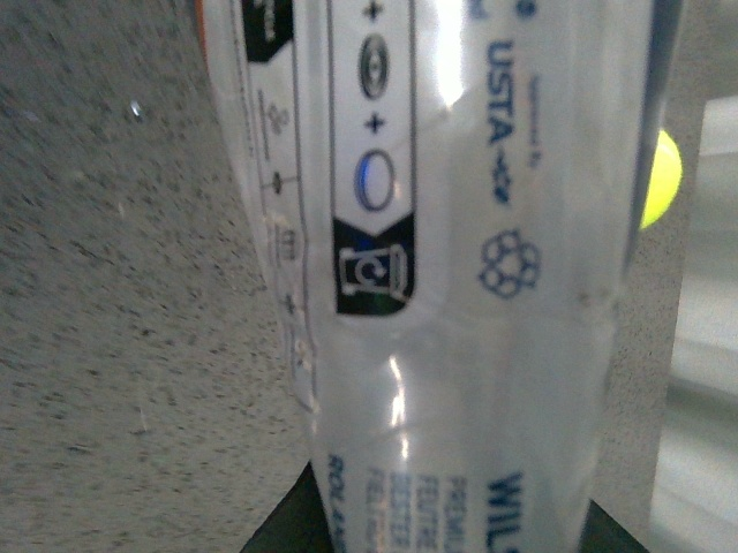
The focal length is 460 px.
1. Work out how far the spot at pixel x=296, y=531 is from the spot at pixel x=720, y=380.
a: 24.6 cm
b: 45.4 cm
b
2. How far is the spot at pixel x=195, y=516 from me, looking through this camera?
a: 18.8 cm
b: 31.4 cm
a
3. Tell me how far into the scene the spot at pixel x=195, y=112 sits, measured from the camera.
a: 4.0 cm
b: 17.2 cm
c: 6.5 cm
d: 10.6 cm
b
